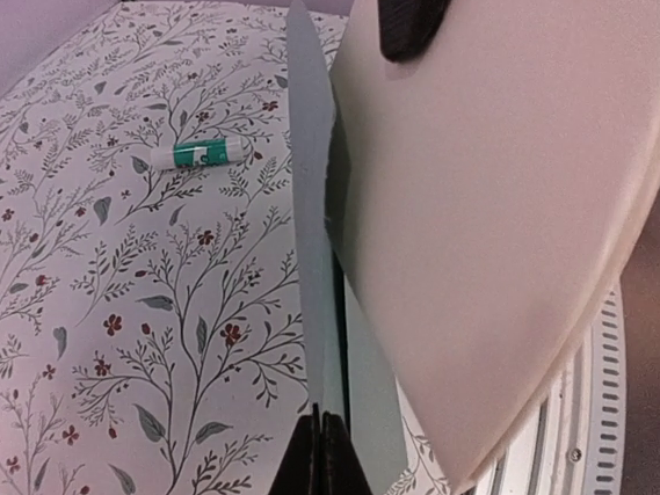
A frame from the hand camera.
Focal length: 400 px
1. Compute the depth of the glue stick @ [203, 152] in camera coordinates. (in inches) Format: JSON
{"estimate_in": 13.6}
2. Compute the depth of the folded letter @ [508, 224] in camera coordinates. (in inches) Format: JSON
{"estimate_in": 1.8}
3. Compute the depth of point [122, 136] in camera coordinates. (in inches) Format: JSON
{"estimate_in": 15.1}
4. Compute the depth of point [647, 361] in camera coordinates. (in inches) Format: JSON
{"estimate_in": 10.4}
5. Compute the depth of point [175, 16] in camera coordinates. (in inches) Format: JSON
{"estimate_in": 21.6}
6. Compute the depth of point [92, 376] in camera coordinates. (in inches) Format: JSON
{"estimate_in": 9.7}
